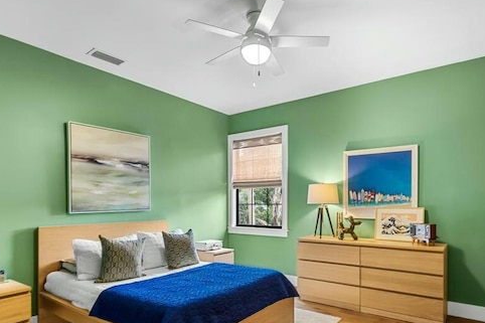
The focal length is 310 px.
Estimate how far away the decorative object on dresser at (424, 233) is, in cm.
336.5
